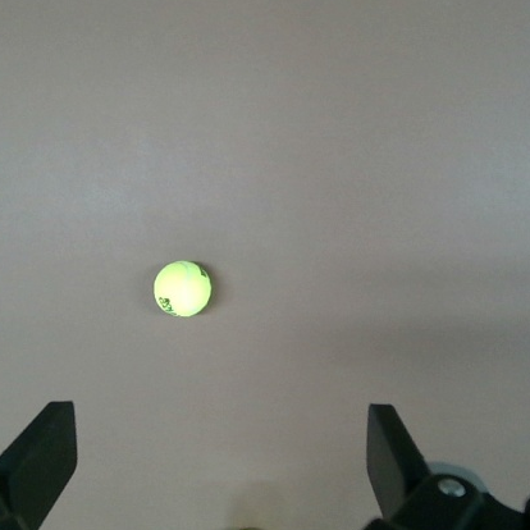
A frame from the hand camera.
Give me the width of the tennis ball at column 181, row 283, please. Approximately 6.7cm.
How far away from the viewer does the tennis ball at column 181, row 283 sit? 58.5cm.
